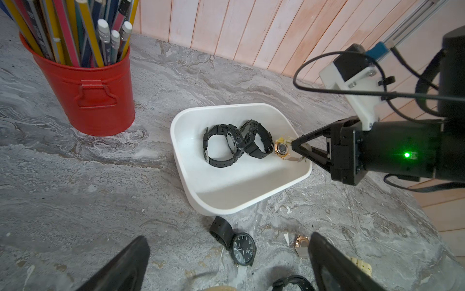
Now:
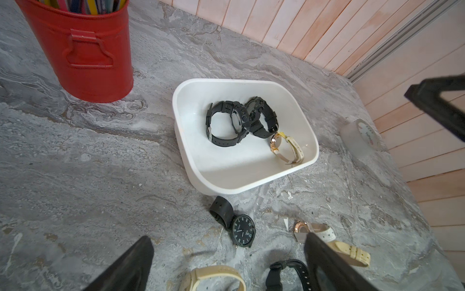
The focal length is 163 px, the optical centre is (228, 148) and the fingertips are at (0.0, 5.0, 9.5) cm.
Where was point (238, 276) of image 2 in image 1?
out of view
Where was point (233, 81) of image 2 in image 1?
[226, 107]
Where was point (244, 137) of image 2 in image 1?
[239, 156]
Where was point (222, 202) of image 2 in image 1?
[221, 222]
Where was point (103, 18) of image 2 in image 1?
[108, 69]
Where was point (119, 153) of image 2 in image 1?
[123, 182]
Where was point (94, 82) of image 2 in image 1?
[100, 119]
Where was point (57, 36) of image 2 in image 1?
[69, 86]
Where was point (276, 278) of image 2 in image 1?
out of view
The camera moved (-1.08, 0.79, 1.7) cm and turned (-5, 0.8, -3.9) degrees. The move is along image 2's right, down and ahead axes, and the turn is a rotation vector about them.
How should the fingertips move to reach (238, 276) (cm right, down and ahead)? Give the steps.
Same point in image 1: out of view, so can't triangulate
Depth ≈ 18.6 cm
Right of the camera ≈ 1.2 cm
Down from the camera ≈ 13.6 cm
Offset = (right, down, depth) - fingertips = (1.2, 13.6, 18.6) - (0.0, 5.0, 9.5) = (1.2, 8.6, 9.1) cm
Would the fingertips close on that exact spot? no
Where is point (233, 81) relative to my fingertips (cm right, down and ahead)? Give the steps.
Same point in image 1: (226, 107)
Lens distortion: small, but non-square pixels can throw off triangulation
Depth ≈ 26.5 cm
Right of the camera ≈ 0.9 cm
Down from the camera ≈ -10.2 cm
Offset = (right, down, depth) - fingertips = (0.9, -10.2, 26.5) - (0.0, 5.0, 9.5) = (0.9, -15.2, 17.0) cm
Would the fingertips close on that exact spot? no
